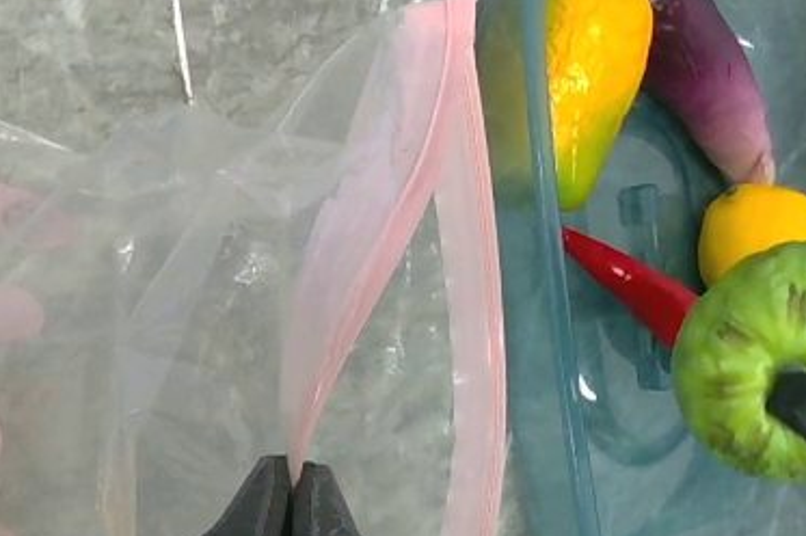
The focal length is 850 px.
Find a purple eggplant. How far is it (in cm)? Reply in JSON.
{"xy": [699, 76], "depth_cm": 39.0}
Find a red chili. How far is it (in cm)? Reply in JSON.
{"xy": [662, 303], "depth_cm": 38.9}
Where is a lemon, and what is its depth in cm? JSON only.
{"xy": [757, 217], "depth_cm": 40.8}
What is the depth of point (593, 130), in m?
0.339
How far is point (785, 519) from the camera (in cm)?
50.9
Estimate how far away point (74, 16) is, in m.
0.291
